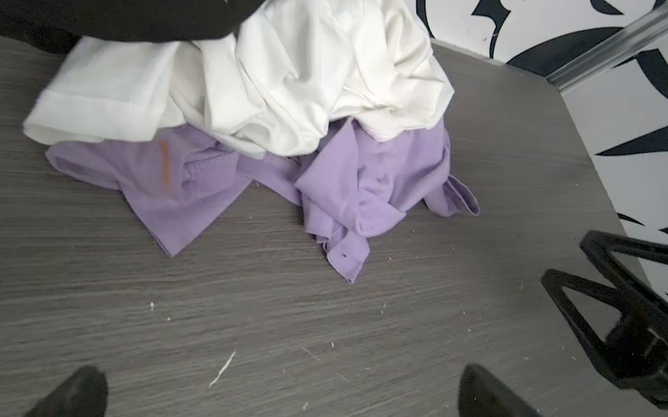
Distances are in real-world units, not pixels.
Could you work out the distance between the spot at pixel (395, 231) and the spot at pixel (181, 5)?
I get 25.0 cm.
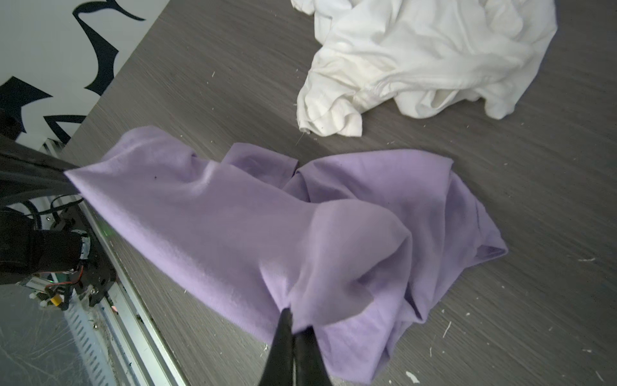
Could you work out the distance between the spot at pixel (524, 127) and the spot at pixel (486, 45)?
I get 9.3 cm.
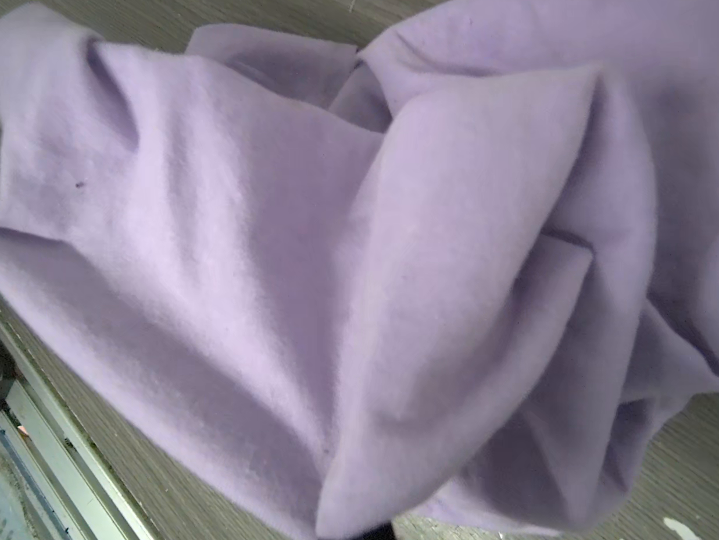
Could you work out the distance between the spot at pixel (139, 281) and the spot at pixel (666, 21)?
I get 20.6 cm.
